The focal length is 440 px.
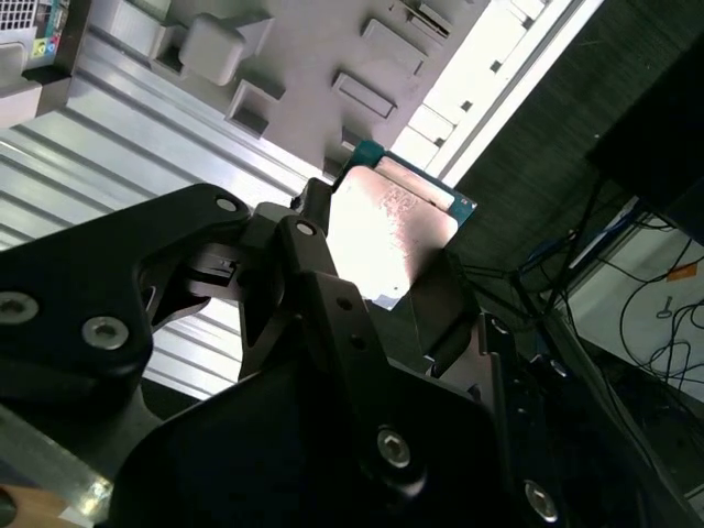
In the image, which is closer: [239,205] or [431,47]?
[239,205]

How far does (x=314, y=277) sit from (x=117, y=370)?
4.2 centimetres

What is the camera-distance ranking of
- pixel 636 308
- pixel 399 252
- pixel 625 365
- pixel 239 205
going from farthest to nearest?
pixel 625 365 > pixel 636 308 > pixel 399 252 > pixel 239 205

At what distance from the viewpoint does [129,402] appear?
0.218 feet

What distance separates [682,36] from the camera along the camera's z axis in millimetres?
1104

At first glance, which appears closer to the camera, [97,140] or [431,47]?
[431,47]

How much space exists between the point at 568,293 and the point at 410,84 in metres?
1.204

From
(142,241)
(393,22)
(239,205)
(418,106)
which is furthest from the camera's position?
(418,106)

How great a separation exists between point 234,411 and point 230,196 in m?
0.061

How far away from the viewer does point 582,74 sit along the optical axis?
45.34 inches

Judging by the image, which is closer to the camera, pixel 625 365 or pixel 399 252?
pixel 399 252

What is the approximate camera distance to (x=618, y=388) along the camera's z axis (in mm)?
1658

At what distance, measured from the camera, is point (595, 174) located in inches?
51.28

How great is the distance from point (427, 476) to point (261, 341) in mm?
48

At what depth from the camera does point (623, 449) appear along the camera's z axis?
0.320ft

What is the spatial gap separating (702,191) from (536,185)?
17.80 inches

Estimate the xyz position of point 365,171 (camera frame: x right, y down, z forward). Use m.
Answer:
(0.005, -0.028, 0.135)

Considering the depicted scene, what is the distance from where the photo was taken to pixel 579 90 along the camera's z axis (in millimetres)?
1174

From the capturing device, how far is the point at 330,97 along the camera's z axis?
1.257 ft

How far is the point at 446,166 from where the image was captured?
1.391 feet

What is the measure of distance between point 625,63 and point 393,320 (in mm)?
1037

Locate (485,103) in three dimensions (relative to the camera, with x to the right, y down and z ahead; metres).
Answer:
(0.122, -0.142, 0.392)

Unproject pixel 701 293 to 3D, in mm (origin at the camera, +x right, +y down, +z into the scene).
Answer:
(1114, 104, 1368)
